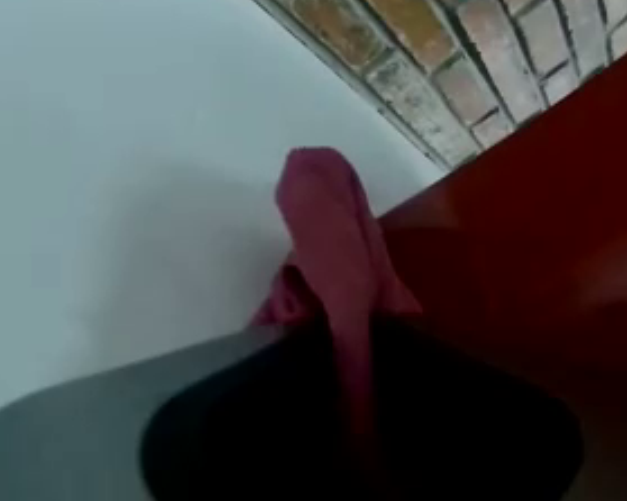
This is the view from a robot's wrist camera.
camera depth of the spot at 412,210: 5.8 inches
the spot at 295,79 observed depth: 10.1 inches
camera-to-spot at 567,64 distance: 12.8 inches
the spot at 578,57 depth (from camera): 12.4 inches
